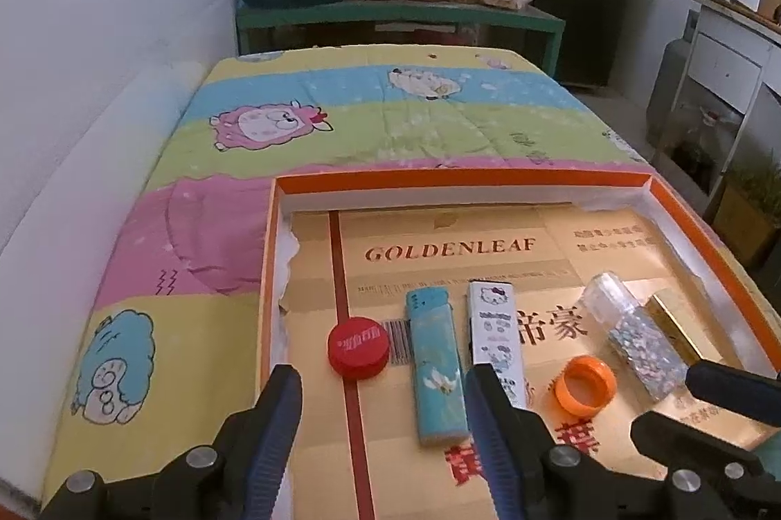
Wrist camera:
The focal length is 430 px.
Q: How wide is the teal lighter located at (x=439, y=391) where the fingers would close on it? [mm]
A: 21 millimetres
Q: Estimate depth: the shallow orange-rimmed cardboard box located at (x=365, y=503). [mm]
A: 156 millimetres
